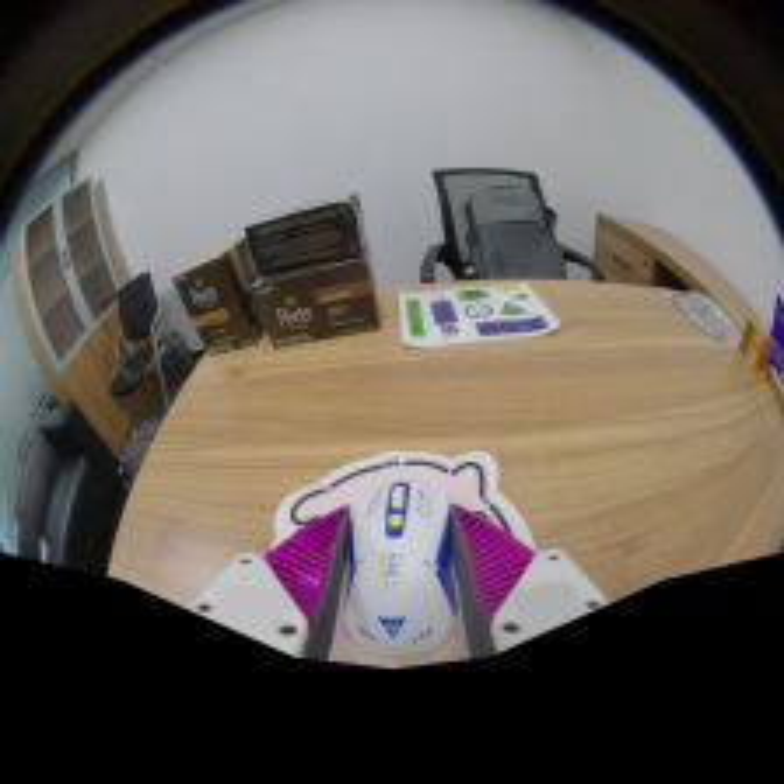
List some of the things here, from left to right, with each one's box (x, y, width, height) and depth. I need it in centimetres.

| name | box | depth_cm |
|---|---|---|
| brown cardboard box | [172, 245, 90, 109] | 36.4 |
| brown cardboard box | [182, 238, 77, 60] | 36.0 |
| brown cardboard box | [256, 256, 122, 90] | 36.0 |
| white sticker sheet | [399, 284, 161, 62] | 38.7 |
| black chair | [420, 168, 186, 116] | 86.2 |
| wooden drawer cabinet | [595, 224, 59, 63] | 84.4 |

